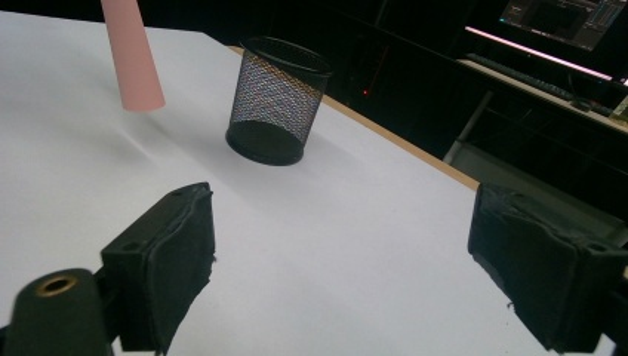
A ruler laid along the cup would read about 124 mm.
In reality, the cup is 76 mm wide.
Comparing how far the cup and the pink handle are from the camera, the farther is the cup.
